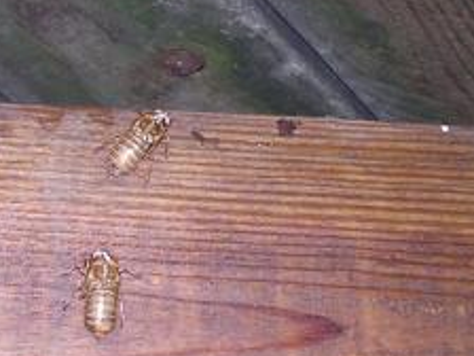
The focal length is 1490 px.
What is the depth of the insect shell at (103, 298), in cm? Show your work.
Edge pixels: (101, 249), (101, 337)
Real span ≈ 2.5 cm
Span in the image = 337 - 249 = 88 px
Depth = focal length × real span / span in the image = 1490 × 2.5 / 88 = 42.3 cm
